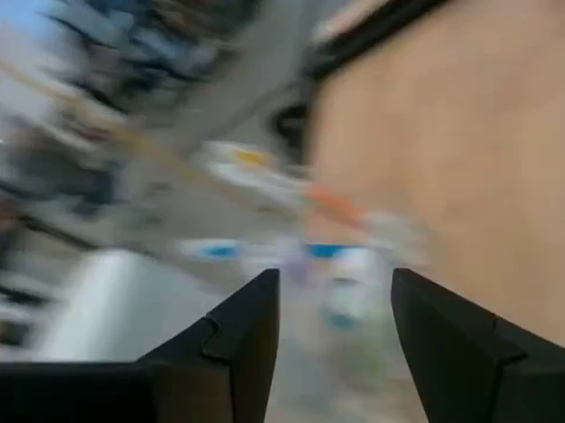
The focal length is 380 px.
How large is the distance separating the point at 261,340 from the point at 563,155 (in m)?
0.30

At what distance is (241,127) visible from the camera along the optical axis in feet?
9.70

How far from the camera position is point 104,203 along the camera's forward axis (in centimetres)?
334.5

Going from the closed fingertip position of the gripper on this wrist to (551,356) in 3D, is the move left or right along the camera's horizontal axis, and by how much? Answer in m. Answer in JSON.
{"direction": "right", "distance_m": 0.027}

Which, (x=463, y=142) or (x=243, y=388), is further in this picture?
(x=463, y=142)

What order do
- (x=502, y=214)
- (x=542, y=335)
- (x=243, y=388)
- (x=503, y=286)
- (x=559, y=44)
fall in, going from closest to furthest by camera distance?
(x=243, y=388), (x=542, y=335), (x=503, y=286), (x=502, y=214), (x=559, y=44)

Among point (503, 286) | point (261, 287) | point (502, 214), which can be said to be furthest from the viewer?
point (502, 214)

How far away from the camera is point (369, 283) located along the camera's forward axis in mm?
240

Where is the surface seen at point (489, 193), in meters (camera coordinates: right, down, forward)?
(0.174, -0.015, 0.312)

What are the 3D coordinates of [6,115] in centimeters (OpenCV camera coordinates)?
(-216.0, -75.1, 305.5)

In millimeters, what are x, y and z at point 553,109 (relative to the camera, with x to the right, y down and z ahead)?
(224, -84, 304)

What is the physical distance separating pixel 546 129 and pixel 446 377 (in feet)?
1.01

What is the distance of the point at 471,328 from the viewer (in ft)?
0.22

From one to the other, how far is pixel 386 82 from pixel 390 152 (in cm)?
12.7

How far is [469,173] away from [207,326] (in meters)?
0.33

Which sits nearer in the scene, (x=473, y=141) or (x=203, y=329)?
(x=203, y=329)

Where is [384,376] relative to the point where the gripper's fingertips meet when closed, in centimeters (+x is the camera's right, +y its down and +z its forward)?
(5.3, 9.0, 14.1)

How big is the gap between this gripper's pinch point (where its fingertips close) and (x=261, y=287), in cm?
2.6

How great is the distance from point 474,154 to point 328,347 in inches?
8.65

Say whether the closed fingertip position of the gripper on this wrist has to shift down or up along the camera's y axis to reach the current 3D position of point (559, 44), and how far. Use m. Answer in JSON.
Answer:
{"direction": "up", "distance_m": 0.171}

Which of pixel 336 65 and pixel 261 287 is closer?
pixel 261 287

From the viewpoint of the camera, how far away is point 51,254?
2.77 meters

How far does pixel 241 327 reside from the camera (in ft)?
0.23

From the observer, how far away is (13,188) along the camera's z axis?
2.65 meters

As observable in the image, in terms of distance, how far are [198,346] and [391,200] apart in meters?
0.35

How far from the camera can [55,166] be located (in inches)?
125.47

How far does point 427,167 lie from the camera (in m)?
0.38
